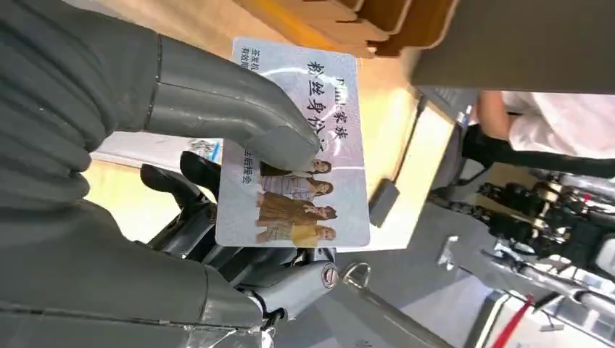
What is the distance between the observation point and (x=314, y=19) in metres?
0.215

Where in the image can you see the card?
[304, 173]

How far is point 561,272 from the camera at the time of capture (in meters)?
1.950

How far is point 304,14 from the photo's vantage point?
0.216 m

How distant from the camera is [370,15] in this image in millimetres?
214

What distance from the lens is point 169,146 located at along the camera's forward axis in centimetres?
24.2

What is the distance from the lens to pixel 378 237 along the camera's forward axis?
543 mm

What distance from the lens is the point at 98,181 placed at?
0.220 meters

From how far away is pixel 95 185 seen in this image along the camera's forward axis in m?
0.219
